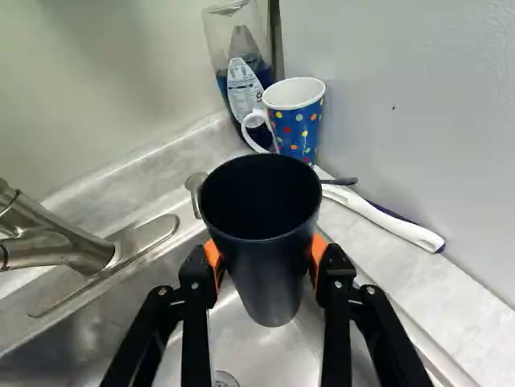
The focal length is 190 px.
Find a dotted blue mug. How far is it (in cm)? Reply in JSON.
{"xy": [296, 124], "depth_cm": 26.5}
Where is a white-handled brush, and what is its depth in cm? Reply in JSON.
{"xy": [387, 222], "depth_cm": 26.3}
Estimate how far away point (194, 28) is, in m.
0.275
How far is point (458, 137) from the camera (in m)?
0.172
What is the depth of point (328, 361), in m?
0.083
